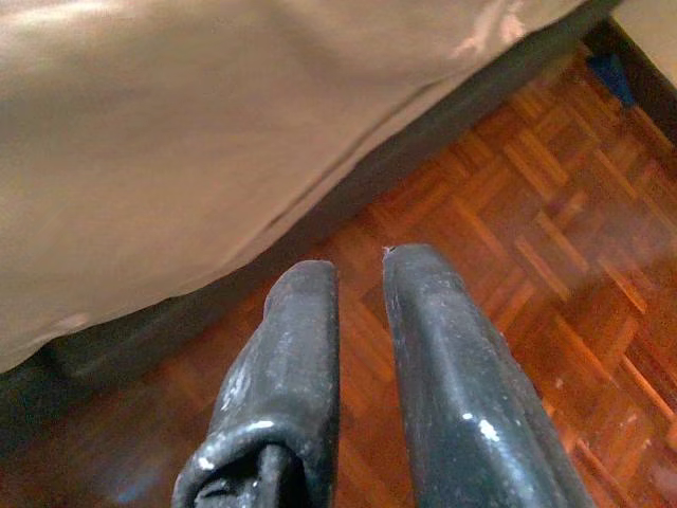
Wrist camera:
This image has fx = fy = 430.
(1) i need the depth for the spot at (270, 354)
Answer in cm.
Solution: Approx. 6.1 cm
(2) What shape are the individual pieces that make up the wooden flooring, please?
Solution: Narrow rectangular strips
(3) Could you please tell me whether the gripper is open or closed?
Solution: The gripper is open, with a gap between its two fingers.
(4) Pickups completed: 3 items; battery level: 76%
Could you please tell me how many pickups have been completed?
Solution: 3 items have been picked up so far.
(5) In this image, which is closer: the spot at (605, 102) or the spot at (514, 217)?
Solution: The spot at (514, 217)
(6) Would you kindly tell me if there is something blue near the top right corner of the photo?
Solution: Yes, there is.
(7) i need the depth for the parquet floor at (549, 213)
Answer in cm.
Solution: Approx. 87.7 cm
